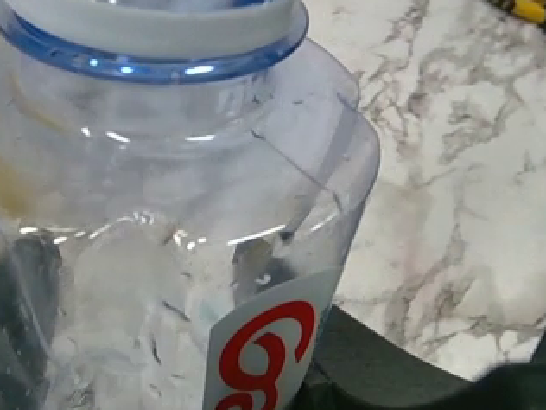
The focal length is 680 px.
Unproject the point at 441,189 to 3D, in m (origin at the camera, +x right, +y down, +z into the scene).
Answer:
(0.124, -0.012, 0.528)

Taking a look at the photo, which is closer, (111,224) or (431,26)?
(111,224)

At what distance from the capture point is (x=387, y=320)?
47.0cm

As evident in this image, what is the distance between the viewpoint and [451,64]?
59.1 cm

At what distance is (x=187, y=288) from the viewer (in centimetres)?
6.0

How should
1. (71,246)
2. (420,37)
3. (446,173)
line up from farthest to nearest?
(420,37)
(446,173)
(71,246)

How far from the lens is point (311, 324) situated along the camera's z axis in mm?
70

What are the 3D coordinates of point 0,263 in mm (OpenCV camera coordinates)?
(-24, 5, 59)

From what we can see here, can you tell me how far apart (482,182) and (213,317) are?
50.4cm

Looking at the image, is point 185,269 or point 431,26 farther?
point 431,26

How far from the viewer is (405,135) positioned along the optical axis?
54.6 cm

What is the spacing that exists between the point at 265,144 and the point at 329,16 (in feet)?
1.818

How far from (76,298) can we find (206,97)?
0.070ft

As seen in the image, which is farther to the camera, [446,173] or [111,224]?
[446,173]

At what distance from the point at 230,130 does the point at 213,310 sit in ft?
0.054

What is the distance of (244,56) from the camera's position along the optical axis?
59 mm

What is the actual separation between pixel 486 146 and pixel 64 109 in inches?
20.86

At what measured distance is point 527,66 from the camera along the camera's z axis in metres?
0.605

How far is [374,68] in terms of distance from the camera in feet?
1.880

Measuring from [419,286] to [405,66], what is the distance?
19.5 cm

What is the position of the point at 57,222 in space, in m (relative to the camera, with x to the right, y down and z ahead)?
(-0.018, 0.002, 0.056)

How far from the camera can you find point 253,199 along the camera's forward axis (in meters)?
0.062

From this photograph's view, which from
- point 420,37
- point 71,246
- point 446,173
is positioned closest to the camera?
point 71,246
